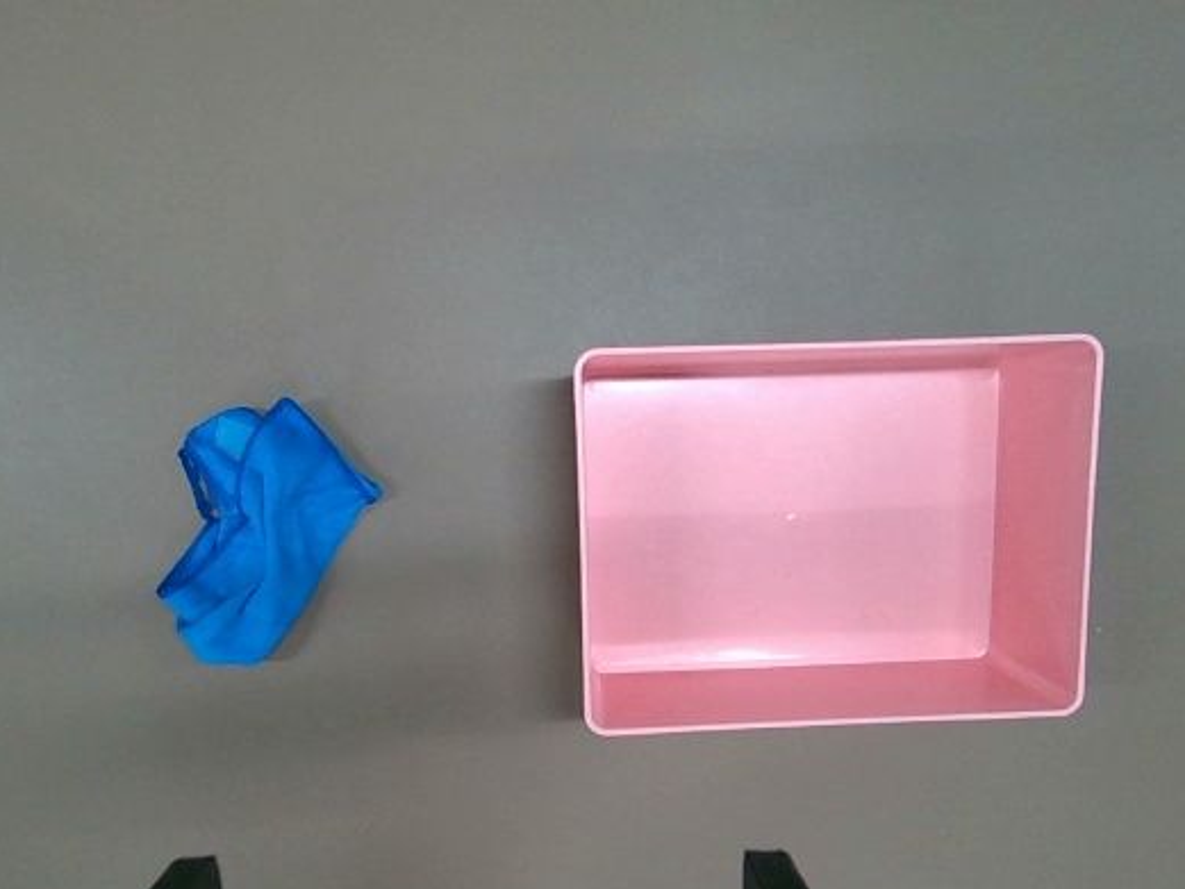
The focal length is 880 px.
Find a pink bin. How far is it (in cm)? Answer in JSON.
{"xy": [838, 533], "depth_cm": 63.3}
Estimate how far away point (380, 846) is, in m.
0.670
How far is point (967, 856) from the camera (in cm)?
67.4
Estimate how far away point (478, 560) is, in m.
0.638
